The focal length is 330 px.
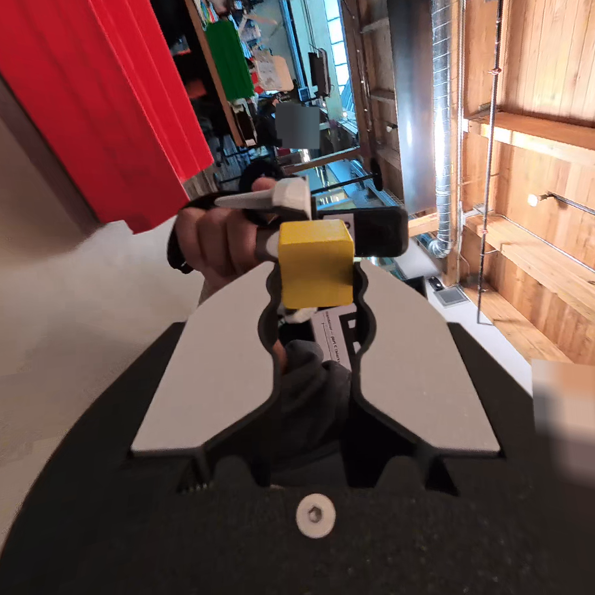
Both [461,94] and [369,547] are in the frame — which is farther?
[461,94]

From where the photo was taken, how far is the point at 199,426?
0.068 m

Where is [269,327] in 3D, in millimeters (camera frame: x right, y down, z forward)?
(-8, 9, 99)

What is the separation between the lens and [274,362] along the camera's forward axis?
0.083 meters

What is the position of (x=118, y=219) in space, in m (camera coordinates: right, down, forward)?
(-0.191, -0.086, 0.366)

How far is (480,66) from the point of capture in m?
3.440

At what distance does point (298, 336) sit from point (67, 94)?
59.2 cm

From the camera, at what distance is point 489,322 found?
4.422 meters

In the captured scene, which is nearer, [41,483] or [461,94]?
[41,483]

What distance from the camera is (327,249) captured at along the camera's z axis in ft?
0.402

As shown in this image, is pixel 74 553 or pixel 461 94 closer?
pixel 74 553

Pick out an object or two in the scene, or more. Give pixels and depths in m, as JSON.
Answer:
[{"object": "wooden ceiling", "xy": [588, 152], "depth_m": 2.250}, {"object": "yellow block", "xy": [317, 264], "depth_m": 0.126}, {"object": "red bin", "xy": [70, 68], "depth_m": 0.283}, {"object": "white label", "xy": [338, 338], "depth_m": 0.799}]

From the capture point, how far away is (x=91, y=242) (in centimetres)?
35.0

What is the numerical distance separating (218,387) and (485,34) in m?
4.696

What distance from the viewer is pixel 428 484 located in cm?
6.5

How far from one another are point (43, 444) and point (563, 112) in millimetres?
4069

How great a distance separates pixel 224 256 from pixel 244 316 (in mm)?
169

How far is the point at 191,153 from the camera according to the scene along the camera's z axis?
0.514 m
